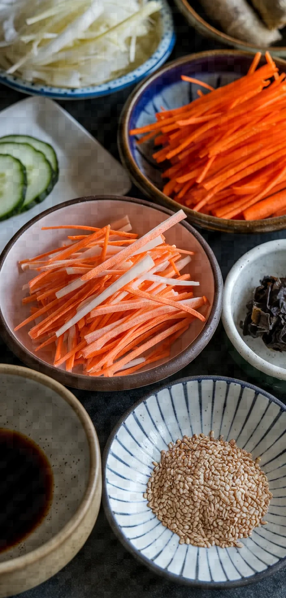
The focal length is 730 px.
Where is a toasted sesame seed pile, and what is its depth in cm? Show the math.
Position in the image: (208, 491)
Opposite edges: (154, 470), (264, 514)
Span in the image = √((264 - 154)² + (514 - 470)²) = 118 px
True span ≈ 6.2 cm
Distance = focal length × true span / span in the image = 730 × 6.2 / 118 = 38.4 cm
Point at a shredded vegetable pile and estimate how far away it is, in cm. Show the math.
Position in the image: (112, 297)
Opposite edges: (15, 328), (196, 282)
Span in the image = √((196 - 15)² + (328 - 282)²) = 187 px
True span ≈ 10.5 cm
Distance = focal length × true span / span in the image = 730 × 10.5 / 187 = 41.0 cm
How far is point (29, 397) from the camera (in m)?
0.382
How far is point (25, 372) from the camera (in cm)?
37.1
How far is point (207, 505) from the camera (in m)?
0.380
